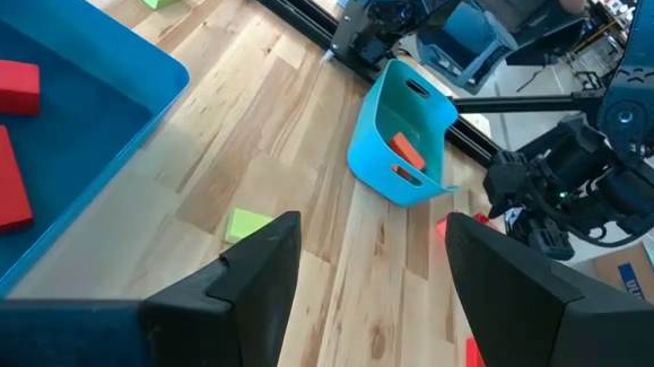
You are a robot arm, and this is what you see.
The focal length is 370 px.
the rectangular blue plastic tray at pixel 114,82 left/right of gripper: Left.
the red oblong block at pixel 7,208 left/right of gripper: Left.
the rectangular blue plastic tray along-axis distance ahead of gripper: 25 cm.
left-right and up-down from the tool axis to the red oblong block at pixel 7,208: Left by 23 cm, down by 5 cm.
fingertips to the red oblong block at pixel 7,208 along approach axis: 12 cm.
